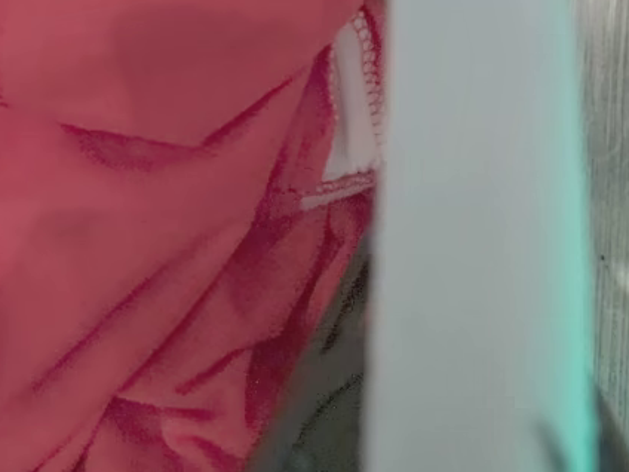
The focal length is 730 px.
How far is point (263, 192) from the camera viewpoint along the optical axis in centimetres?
14.8

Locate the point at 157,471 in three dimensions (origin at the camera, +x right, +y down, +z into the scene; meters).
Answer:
(-0.032, 0.049, 0.169)

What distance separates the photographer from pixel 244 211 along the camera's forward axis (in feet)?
0.485

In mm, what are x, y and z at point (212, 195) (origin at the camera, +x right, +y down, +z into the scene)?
(-19, -8, 143)

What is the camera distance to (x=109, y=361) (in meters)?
0.162

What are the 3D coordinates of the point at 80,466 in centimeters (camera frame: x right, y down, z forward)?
(-4.9, 4.8, 17.5)

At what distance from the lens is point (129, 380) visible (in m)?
0.167

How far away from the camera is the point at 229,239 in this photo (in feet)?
0.498

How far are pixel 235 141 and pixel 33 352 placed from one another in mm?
57

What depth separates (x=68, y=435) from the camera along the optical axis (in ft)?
0.559

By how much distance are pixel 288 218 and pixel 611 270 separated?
3.98 inches

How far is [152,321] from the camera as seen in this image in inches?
6.25

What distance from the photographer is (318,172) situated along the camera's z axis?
6.14 inches

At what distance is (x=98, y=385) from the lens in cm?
16.5

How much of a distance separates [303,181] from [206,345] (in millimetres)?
40
